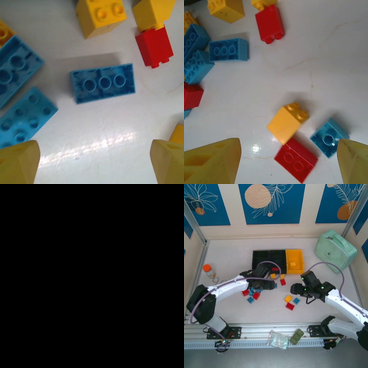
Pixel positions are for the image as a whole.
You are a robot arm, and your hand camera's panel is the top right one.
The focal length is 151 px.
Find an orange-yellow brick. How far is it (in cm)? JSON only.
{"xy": [287, 122], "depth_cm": 18.0}
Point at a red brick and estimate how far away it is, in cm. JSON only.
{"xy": [295, 159], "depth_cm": 19.0}
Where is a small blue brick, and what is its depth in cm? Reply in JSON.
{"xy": [329, 137], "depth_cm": 17.3}
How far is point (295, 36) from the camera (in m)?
0.200
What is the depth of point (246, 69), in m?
0.240
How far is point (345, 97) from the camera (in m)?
0.179
